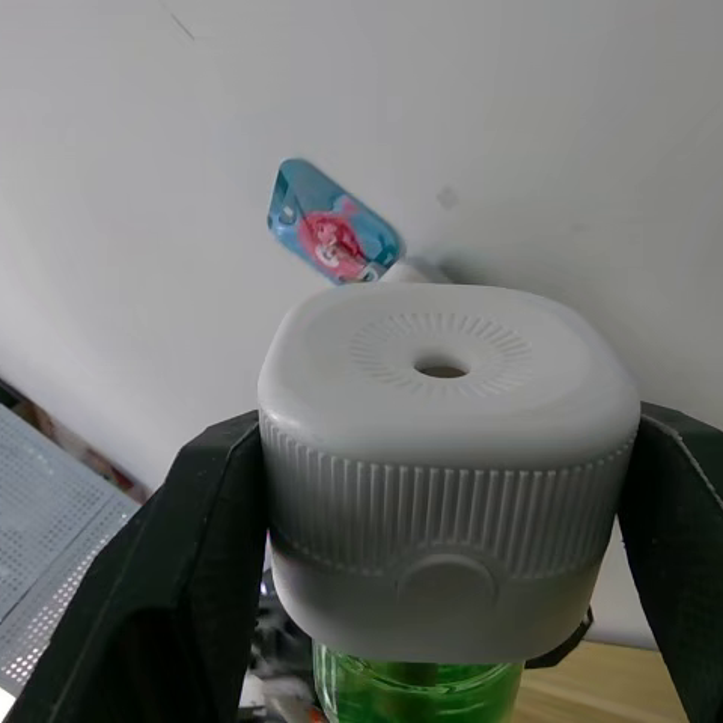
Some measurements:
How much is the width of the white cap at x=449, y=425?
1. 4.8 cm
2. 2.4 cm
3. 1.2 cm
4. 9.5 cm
1
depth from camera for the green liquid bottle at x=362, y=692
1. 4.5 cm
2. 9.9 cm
2
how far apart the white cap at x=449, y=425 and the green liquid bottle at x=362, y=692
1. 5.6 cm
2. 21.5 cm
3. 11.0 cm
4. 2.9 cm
1
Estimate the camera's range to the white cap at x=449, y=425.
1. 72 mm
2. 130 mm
1
